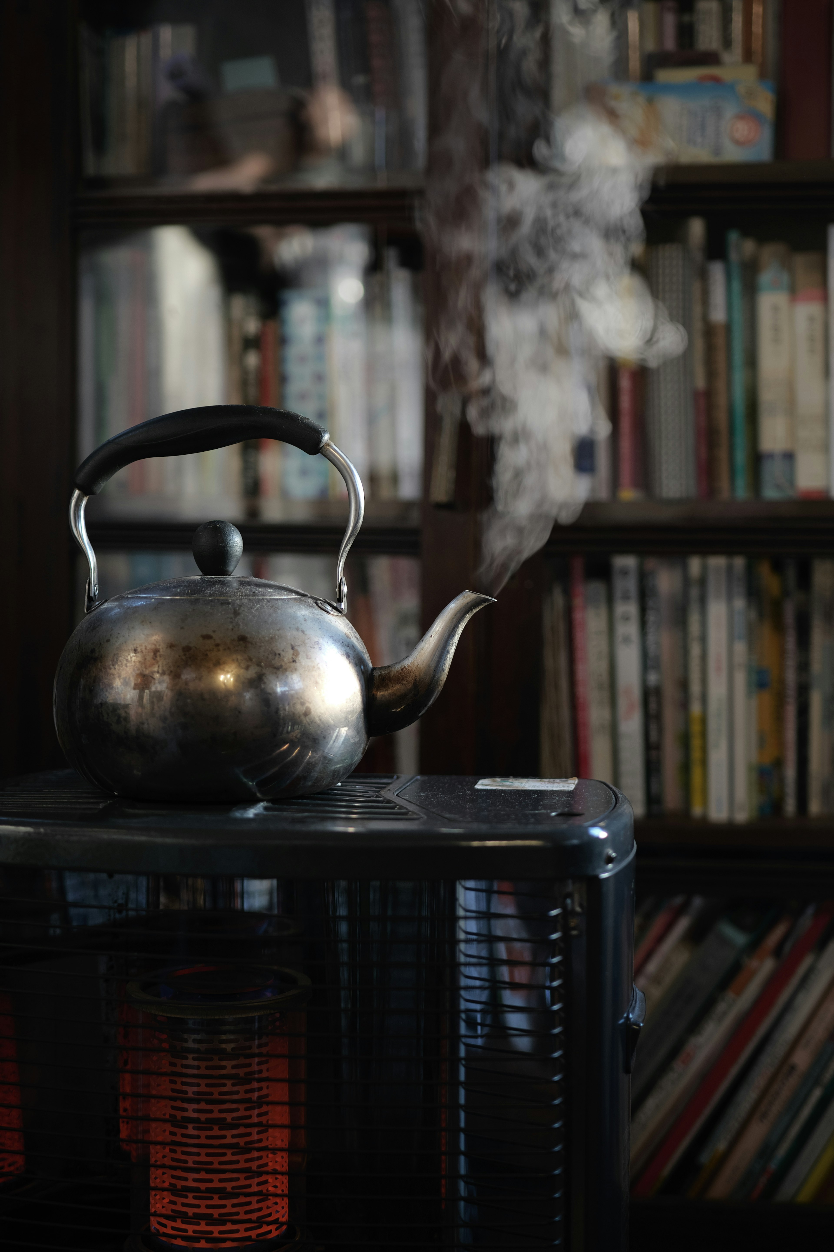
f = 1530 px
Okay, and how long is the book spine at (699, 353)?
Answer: 26.8 centimeters
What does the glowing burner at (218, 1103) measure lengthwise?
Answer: 16.7 centimeters
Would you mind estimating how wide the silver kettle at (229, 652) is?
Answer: 27.9 centimeters
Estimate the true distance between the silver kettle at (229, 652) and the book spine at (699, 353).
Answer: 70.4 centimeters
